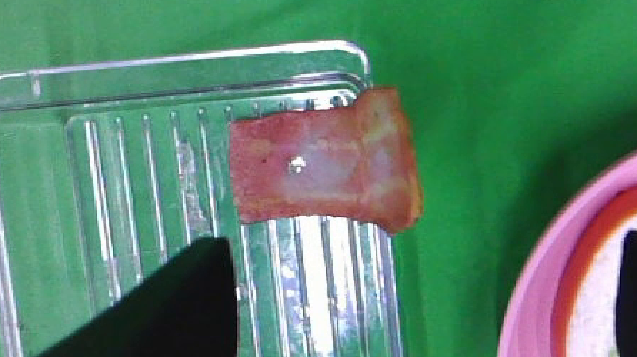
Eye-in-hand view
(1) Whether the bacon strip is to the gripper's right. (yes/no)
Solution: no
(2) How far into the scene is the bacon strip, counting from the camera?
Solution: about 284 millimeters
